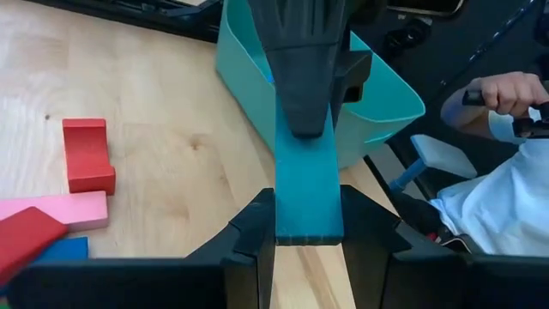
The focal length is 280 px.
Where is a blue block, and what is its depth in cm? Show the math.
Pixel: (310, 217)
Opposite edges: (276, 172), (338, 170)
Size in the image = sqrt((338 - 276)^2 + (172 - 170)^2) = 62 px
Physical size ≈ 2.3 cm
Depth = focal length * physical size / size in the image = 280 * 2.3 / 62 = 10.4 cm
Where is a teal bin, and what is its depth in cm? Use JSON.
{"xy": [388, 91], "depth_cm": 38.4}
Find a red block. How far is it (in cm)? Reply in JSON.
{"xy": [90, 171], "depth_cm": 20.6}
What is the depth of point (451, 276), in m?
0.039
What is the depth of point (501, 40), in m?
1.734
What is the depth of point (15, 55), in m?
0.273
